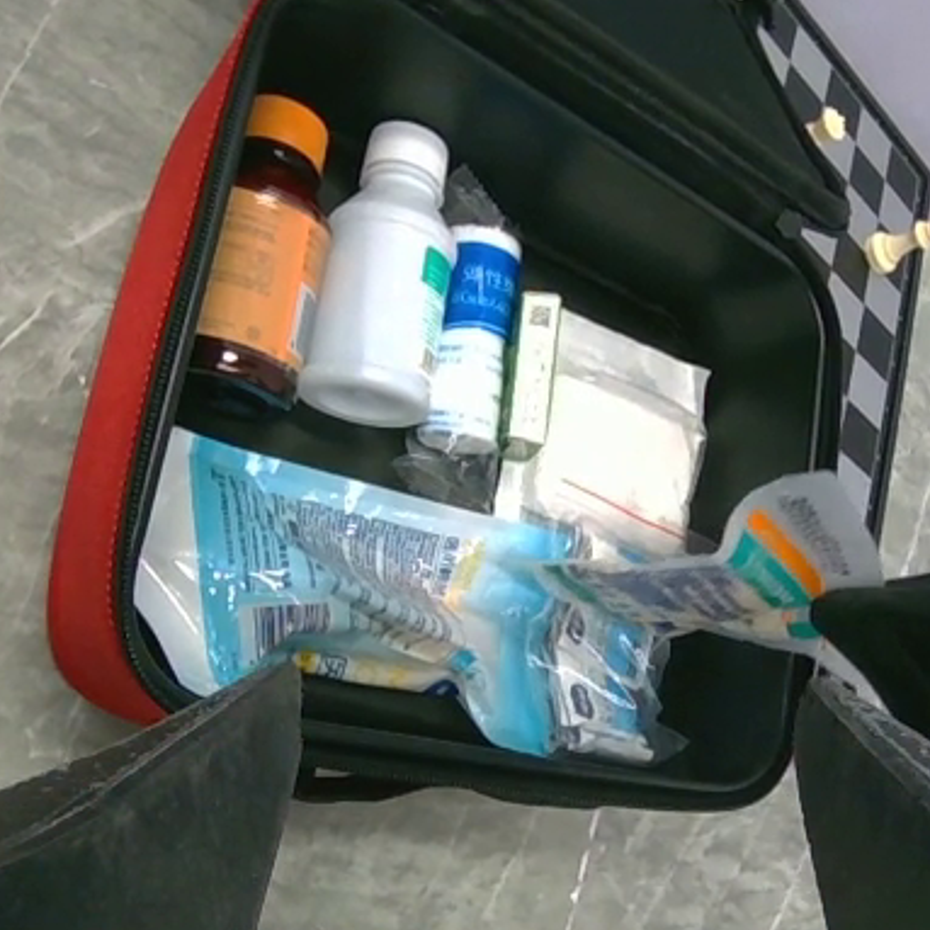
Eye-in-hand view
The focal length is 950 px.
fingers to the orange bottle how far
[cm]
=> ~19.5 centimeters
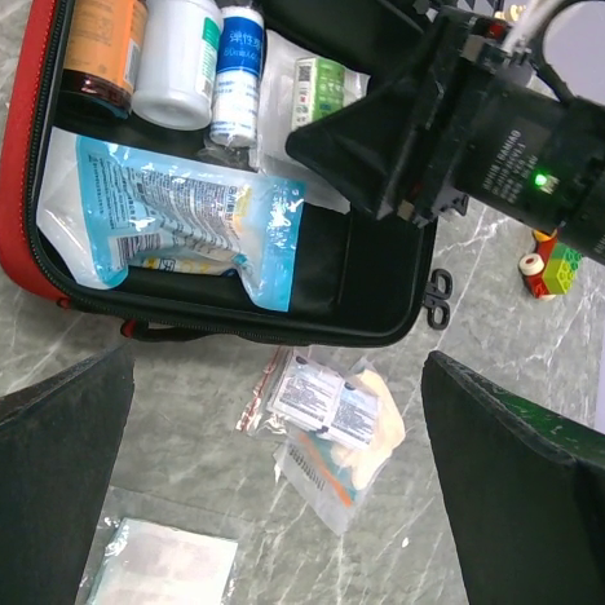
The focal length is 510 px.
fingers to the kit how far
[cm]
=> ~25.5 centimeters
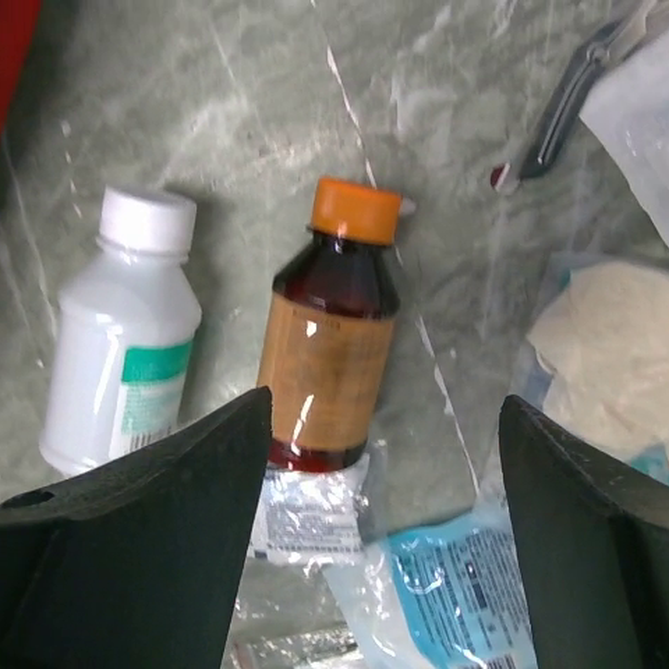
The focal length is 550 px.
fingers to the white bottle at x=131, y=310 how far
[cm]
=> ~9.1 centimeters
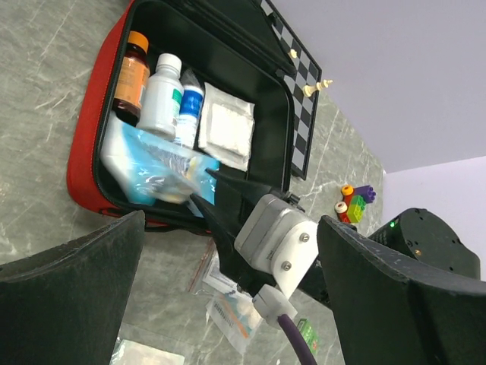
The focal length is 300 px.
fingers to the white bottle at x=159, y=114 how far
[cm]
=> ~22.3 centimeters
